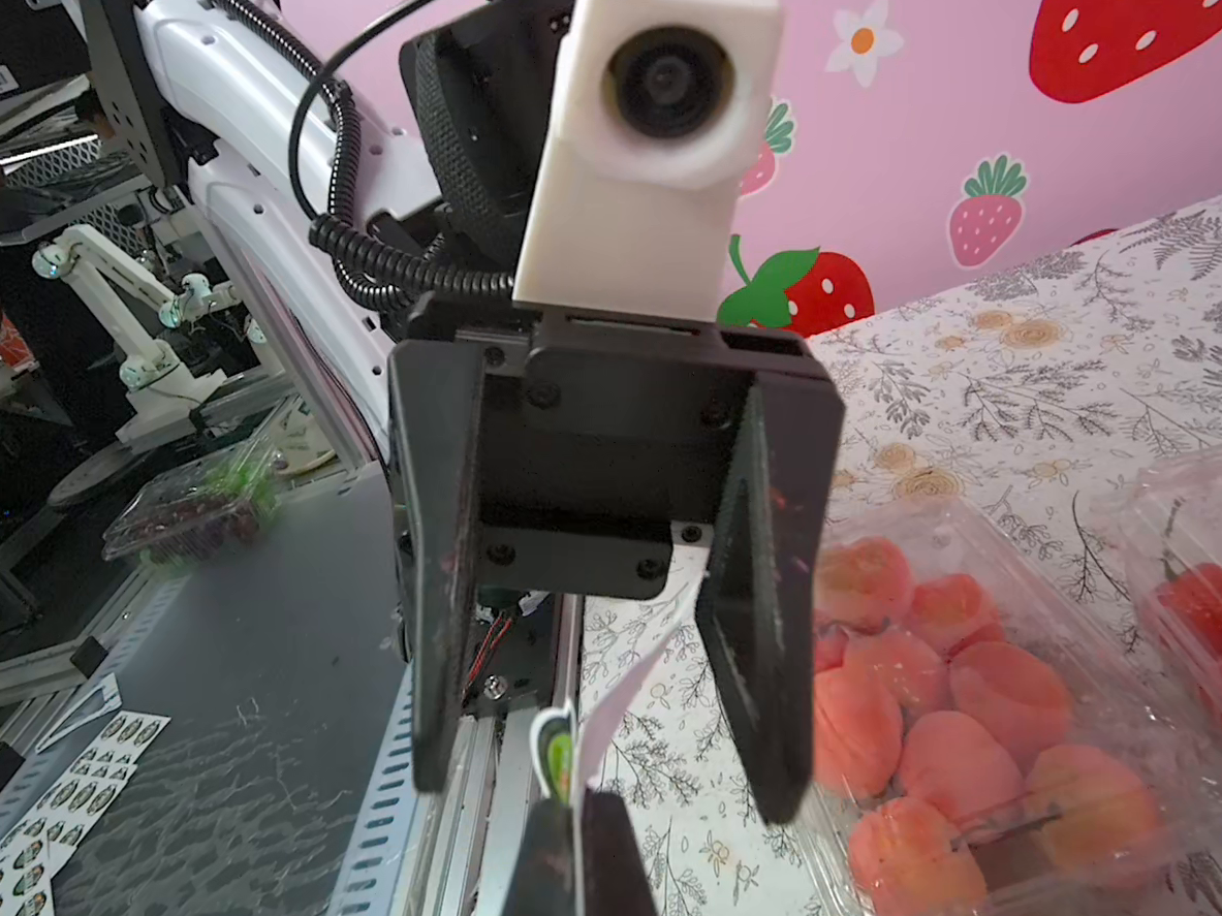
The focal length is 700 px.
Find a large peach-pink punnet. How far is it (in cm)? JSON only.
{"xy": [978, 731], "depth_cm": 27.4}
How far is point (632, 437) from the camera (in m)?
0.16
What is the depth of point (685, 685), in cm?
39.8
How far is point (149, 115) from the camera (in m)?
0.37
